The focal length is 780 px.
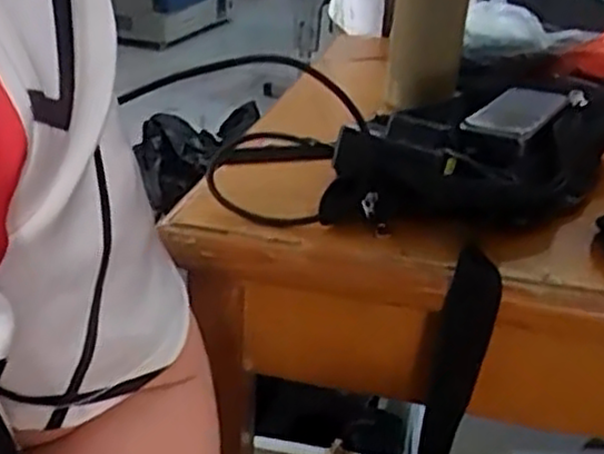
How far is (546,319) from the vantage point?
0.460 metres

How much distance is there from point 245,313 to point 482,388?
165mm

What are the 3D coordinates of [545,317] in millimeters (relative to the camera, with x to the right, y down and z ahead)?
(144, 54, 460)

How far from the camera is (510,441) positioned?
1110 millimetres

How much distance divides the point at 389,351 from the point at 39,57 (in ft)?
1.208

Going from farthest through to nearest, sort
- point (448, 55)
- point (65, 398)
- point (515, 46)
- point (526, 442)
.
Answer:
point (526, 442)
point (515, 46)
point (448, 55)
point (65, 398)

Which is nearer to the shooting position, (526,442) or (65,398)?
(65,398)

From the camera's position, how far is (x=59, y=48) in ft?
0.673

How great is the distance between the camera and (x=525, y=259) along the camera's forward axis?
18.94 inches

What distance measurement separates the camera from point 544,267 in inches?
18.57

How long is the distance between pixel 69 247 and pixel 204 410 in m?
0.122

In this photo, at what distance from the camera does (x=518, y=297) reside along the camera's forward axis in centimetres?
47.2

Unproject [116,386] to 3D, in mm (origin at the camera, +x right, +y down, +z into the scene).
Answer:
(-72, 62, 300)

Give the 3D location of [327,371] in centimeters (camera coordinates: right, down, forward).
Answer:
(1.8, 10.2, 54.8)

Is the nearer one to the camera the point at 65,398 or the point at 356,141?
the point at 65,398

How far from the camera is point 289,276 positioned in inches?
19.73

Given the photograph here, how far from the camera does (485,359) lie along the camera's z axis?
490 millimetres

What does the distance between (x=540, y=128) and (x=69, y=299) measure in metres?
0.421

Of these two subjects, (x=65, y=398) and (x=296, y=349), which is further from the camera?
(x=296, y=349)

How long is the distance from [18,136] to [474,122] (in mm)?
438

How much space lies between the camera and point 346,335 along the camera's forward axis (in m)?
0.521

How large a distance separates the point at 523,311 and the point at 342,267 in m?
0.112

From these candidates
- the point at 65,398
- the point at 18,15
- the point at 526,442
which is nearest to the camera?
the point at 18,15
